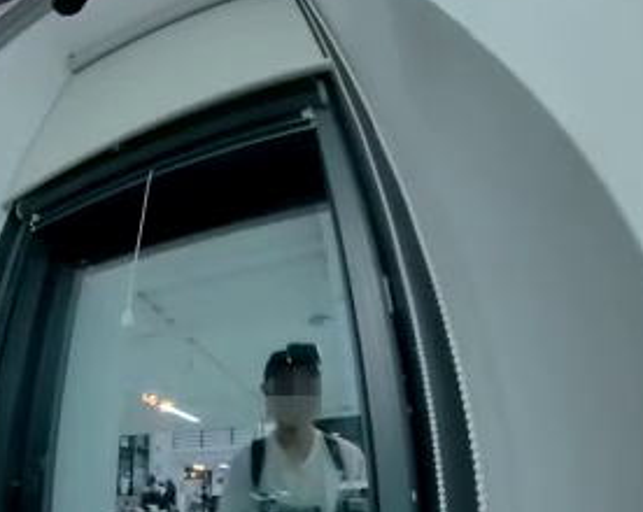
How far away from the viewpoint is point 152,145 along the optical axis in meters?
0.641

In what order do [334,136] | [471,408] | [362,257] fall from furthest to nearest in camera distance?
[334,136]
[362,257]
[471,408]

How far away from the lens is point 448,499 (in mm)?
234

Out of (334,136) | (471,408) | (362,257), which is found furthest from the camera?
(334,136)

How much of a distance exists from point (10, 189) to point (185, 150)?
44.9cm

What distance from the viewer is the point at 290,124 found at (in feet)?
2.061

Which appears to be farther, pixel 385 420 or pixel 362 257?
pixel 362 257

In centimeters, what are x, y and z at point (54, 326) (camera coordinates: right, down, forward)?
(-58.9, 12.5, 63.5)

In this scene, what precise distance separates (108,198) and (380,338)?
1.958ft

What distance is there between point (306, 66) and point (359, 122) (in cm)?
18.8

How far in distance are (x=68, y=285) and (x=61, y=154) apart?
1.012ft

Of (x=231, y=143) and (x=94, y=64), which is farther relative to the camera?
(x=94, y=64)

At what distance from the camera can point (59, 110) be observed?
844 millimetres

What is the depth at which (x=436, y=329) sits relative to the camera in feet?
1.060

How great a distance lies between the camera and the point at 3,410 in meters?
0.433

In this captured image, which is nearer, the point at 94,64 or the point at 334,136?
the point at 334,136

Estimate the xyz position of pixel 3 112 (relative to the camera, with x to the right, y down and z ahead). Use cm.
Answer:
(-75.4, -43.4, 69.4)

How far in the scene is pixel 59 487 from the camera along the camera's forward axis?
0.475 metres

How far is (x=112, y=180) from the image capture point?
0.650 m

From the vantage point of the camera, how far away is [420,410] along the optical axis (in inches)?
11.84

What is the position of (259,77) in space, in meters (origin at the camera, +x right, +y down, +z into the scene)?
(-0.096, -0.321, 0.634)

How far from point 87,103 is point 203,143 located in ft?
1.470

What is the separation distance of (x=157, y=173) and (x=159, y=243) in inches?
6.61
